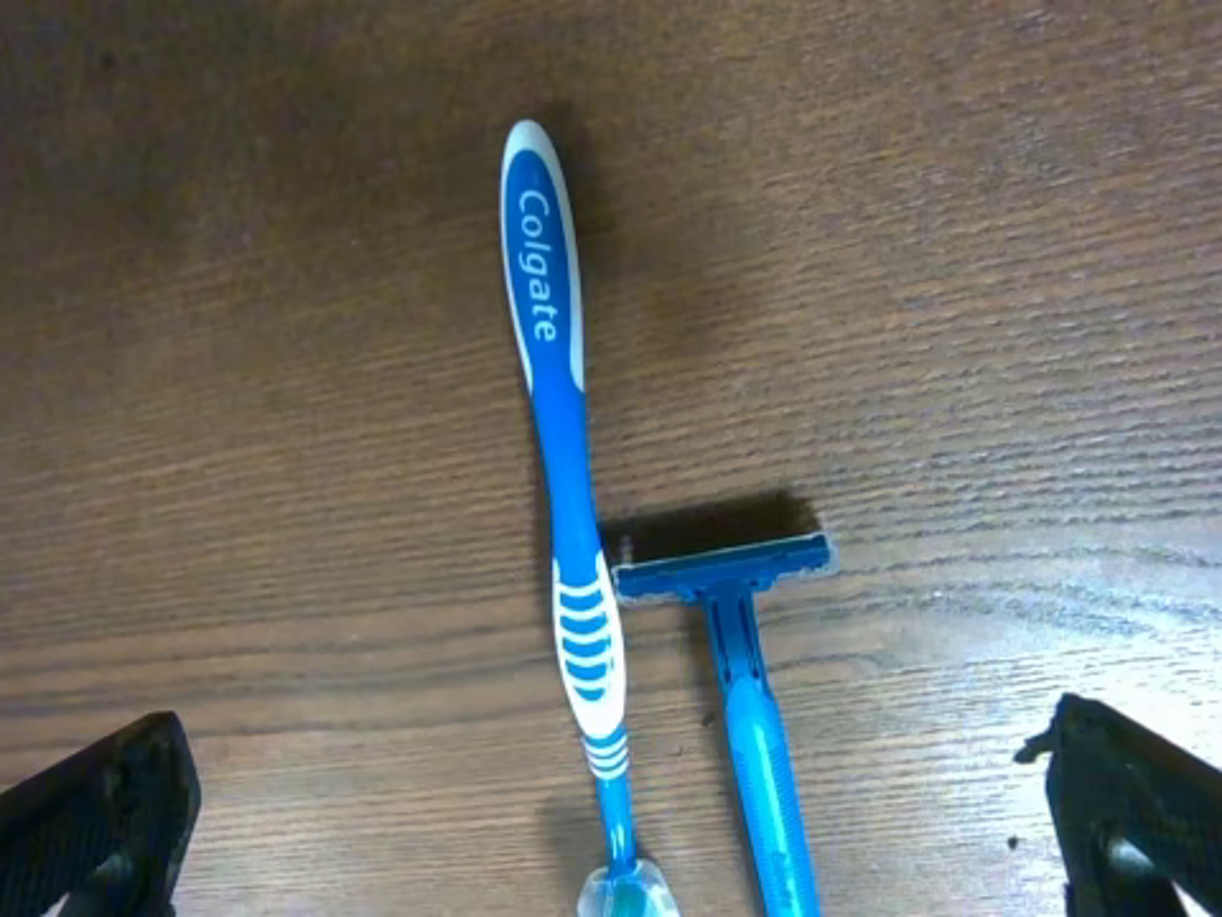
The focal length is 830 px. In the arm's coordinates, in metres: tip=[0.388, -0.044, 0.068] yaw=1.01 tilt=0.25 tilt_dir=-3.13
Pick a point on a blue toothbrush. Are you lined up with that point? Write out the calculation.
Blue toothbrush: at (599, 678)
Spot straight below the gripper: (636, 565)
Gap right in the image ≈ -0.006 m
Gap up in the image ≈ -0.023 m
Image right, in the arm's axes = (cos(yaw), sin(yaw)) = (cos(1.01), sin(1.01)) = (0.532, 0.847)
Image up, in the arm's axes = (-sin(yaw), cos(yaw)) = (-0.847, 0.532)
Move = gap right * image right + gap up * image up = -0.006 * (0.532, 0.847) + (-0.023) * (-0.847, 0.532) = (0.016, -0.017) m
Target = tip + move = (0.388, -0.044) + (0.016, -0.017) = (0.404, -0.061) m
Distance to move = sqrt(0.016^2 + (-0.017)^2) = 0.023 m
Lined up (within 0.02 m)? 0.023 >= 0.02, so no
